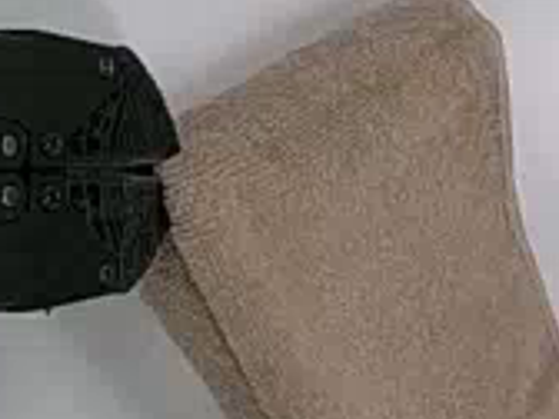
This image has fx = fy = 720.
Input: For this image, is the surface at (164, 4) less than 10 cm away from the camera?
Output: no
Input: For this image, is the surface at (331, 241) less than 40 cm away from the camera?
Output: yes
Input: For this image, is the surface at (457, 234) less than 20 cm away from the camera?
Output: no
